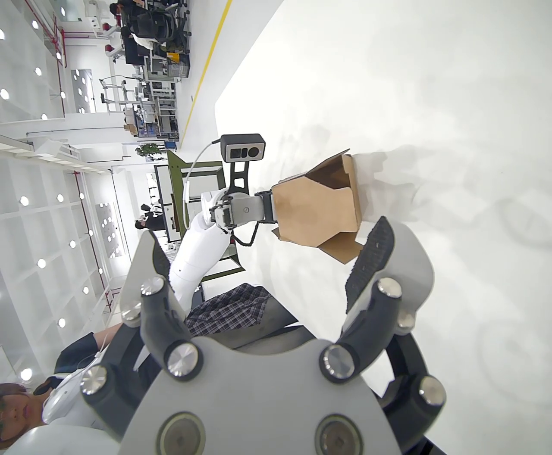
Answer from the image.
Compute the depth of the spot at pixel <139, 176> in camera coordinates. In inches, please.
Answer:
203.8 in
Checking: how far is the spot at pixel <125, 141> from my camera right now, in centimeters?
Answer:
496.5 cm
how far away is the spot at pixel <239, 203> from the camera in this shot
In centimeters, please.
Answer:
30.8 cm
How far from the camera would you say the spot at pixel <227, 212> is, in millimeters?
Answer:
292 mm
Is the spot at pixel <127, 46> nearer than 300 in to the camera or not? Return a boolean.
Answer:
true
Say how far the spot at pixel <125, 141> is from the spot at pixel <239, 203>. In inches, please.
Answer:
239.3 in
